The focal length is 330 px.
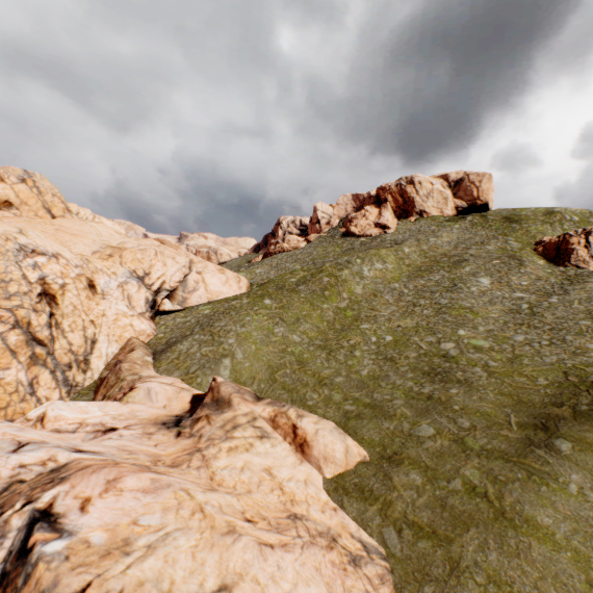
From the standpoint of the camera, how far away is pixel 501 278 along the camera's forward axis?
44.1 metres

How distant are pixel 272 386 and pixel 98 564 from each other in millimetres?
19882

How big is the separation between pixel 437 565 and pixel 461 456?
6.56 m

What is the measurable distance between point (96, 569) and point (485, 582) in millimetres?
11974

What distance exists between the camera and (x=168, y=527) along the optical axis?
27.7 feet

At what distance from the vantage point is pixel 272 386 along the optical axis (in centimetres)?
2686

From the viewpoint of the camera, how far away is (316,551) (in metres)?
10.4

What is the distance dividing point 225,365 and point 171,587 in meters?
21.4

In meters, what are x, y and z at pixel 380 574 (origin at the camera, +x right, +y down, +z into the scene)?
(2.97, 9.86, 11.29)

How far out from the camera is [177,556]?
7.70m

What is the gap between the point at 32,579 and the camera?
22.6 feet

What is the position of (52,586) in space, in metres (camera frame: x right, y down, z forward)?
(-4.96, 5.90, 6.57)

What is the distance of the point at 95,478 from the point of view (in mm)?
9653

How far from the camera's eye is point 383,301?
4200 centimetres

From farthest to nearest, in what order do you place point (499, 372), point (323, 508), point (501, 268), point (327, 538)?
point (501, 268) > point (499, 372) > point (323, 508) > point (327, 538)

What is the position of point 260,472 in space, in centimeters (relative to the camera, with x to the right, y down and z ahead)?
(-166, 820, 1508)

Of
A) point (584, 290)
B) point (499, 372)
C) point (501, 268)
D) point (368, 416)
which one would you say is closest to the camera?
point (368, 416)

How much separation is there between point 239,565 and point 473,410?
59.1 ft

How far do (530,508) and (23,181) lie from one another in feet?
197

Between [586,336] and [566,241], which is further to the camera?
[566,241]

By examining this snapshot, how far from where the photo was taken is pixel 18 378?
22.8m

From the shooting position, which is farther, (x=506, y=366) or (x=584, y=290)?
(x=584, y=290)

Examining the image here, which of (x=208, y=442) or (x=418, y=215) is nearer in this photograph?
(x=208, y=442)
